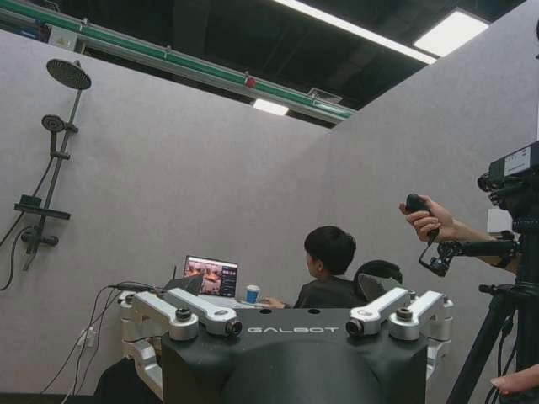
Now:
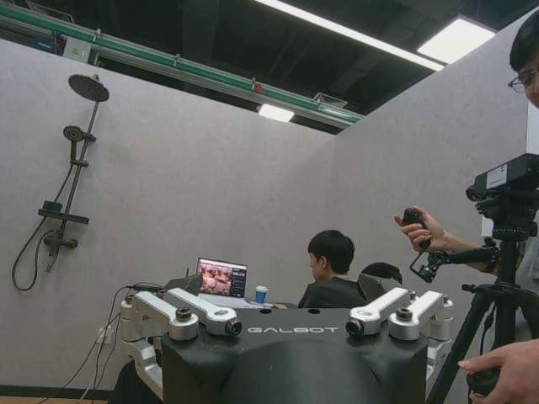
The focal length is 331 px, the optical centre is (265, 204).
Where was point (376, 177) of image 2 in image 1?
[372, 171]
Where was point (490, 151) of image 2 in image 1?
[496, 141]
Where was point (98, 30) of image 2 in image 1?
[84, 20]
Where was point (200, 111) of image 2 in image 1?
[190, 102]
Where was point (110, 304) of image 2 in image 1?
[92, 304]
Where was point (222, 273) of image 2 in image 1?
[211, 272]
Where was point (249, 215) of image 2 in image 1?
[241, 211]
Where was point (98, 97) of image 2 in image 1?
[80, 84]
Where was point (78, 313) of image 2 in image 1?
[59, 314]
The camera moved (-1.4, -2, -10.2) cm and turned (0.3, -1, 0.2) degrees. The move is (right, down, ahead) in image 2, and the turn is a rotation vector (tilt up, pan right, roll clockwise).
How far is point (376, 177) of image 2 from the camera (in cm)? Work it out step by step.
Same point in image 1: (372, 171)
Lens distortion: small
Corrected for the turn = (372, 171) rotated by (-0.3, 1, -0.2) degrees = (378, 172)
Parallax in y = 172 − 177 = -5 px, too small to triangulate
Depth by eye ≈ 210.2 cm
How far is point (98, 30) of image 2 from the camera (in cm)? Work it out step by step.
Same point in image 1: (84, 20)
Lens distortion: small
Corrected for the turn = (84, 20) rotated by (-0.3, 1, -0.2) degrees = (91, 25)
Parallax in x = 91 − 98 = -7 px, too small to triangulate
Depth by eye ≈ 392.8 cm
